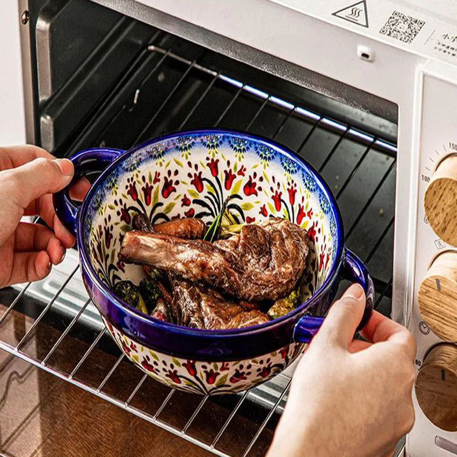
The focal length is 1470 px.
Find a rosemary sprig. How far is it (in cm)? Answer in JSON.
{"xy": [217, 223], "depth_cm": 98.8}
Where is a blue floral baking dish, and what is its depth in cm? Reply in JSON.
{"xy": [202, 196], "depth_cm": 100.9}
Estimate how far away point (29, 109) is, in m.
1.046
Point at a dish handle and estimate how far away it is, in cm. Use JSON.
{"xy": [353, 276], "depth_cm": 93.4}
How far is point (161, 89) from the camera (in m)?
1.240
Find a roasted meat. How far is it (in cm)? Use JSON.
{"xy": [229, 257], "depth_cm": 93.8}
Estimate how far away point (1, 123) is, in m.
1.057
